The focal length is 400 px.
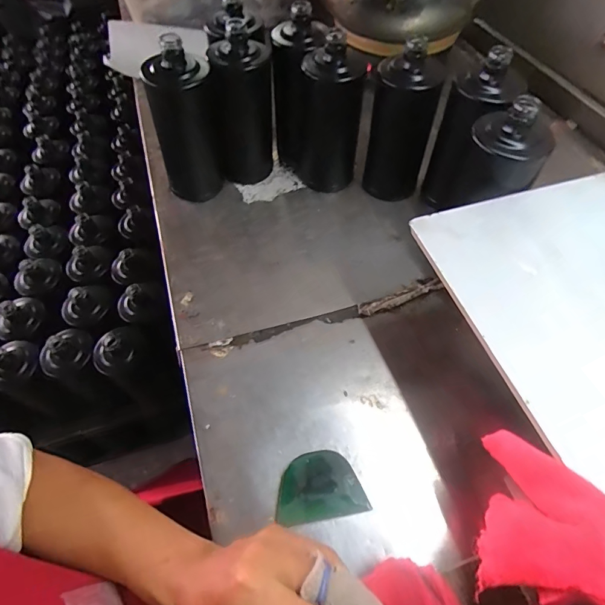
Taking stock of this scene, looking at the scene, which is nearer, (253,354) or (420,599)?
(420,599)

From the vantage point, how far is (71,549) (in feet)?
0.95

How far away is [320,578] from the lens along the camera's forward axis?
23.6 centimetres

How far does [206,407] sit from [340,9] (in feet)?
2.08

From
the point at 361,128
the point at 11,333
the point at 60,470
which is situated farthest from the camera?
the point at 11,333

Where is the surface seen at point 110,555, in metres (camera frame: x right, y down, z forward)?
(-0.138, 0.182, 0.288)

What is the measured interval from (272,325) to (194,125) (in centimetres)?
26.9

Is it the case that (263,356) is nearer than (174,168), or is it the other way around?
(263,356)

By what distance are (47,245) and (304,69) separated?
21.97 inches

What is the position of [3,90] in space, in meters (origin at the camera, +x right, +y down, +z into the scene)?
(-0.781, -0.554, 1.048)

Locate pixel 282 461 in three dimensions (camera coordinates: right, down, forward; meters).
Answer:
(-0.019, 0.150, 0.378)

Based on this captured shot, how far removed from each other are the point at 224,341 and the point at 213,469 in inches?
5.35

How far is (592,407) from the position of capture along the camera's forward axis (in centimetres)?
33.3

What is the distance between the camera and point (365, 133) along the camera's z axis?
1.786 ft

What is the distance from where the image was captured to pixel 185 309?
473 millimetres

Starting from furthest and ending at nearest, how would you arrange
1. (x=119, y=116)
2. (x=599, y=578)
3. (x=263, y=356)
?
(x=119, y=116)
(x=263, y=356)
(x=599, y=578)

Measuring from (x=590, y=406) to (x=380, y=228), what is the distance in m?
0.32

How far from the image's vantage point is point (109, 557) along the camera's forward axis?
288 millimetres

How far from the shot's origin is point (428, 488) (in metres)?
0.37

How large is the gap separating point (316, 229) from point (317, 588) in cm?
42.1

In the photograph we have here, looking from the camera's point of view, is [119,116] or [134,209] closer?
[134,209]

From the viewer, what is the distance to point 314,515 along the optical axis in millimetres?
349

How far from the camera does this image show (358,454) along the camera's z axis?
38.0cm
